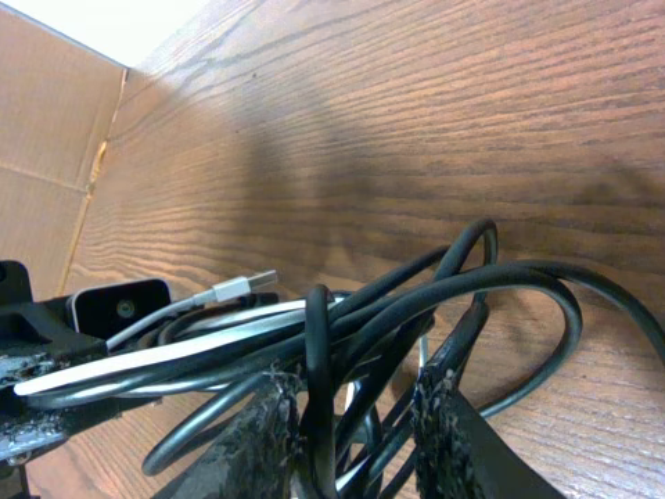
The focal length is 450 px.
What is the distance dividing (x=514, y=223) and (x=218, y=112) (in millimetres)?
332

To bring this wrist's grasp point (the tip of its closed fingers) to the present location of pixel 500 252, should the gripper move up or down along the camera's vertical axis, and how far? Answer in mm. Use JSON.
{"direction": "up", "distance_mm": 33}

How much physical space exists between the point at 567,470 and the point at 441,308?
0.076m

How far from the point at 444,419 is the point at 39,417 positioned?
9.4cm

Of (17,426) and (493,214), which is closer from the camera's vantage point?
(17,426)

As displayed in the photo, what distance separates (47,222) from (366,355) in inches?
28.13

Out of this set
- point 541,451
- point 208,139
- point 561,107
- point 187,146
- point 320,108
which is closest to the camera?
point 541,451

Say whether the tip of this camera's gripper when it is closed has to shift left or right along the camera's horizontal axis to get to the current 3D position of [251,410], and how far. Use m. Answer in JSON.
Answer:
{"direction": "left", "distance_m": 0.017}

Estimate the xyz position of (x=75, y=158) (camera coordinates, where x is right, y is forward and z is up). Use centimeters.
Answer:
(-39.2, 69.6, 13.9)

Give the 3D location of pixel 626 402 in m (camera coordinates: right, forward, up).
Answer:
(0.094, 0.139, -0.049)

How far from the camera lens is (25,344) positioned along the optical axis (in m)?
0.144

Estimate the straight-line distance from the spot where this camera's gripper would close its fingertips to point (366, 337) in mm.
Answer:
18

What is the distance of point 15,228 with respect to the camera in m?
0.649

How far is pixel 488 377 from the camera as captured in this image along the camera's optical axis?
0.175 meters

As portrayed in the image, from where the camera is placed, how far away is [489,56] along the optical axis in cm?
21.3

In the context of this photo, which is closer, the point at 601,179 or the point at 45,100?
the point at 601,179

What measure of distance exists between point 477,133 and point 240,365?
0.157m

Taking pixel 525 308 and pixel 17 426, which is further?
pixel 525 308

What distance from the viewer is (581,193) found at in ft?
0.544

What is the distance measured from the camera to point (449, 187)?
211 millimetres

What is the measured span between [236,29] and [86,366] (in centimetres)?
42.8

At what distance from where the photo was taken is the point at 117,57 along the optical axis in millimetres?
721

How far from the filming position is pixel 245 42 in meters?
0.427

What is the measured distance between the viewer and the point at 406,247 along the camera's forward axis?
0.221 meters

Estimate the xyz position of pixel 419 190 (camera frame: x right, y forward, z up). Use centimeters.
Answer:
(4.4, 22.4, 3.0)

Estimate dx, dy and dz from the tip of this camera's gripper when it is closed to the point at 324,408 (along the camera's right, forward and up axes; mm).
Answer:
(-5, 1, 1)

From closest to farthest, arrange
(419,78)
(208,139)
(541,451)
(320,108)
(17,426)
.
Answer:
(17,426)
(541,451)
(419,78)
(320,108)
(208,139)
